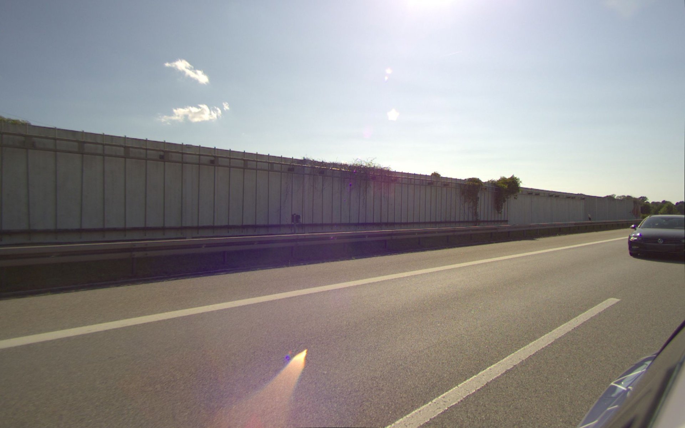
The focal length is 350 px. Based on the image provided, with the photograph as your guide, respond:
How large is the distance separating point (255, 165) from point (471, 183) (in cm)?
1262

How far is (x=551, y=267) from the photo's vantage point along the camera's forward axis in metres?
9.31

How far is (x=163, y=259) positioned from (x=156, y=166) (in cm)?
242

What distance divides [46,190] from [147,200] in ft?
6.57

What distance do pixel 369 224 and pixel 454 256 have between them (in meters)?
3.94

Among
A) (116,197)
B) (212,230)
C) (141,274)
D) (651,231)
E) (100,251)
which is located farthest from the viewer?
(651,231)

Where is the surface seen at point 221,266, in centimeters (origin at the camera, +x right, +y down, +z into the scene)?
(-281, 132, 857)

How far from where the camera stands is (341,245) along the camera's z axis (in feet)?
41.0

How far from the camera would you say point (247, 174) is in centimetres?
1104

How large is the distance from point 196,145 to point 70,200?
327 centimetres

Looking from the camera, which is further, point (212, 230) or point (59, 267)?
point (212, 230)

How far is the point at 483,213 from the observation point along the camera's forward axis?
2063cm

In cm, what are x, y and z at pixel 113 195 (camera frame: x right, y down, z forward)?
(-551, -33, 871)

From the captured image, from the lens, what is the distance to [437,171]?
1767 cm

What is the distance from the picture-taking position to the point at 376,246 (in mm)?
12656

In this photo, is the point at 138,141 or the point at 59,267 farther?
the point at 138,141

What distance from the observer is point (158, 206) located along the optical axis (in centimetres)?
937

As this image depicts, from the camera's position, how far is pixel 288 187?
1195cm

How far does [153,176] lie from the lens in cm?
932

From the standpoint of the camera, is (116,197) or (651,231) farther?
(651,231)

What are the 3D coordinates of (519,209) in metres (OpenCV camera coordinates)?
(12.17, -0.04, 23.76)

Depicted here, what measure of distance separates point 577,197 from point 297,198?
95.3 ft

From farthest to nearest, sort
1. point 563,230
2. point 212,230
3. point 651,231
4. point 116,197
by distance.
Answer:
point 563,230 → point 651,231 → point 212,230 → point 116,197
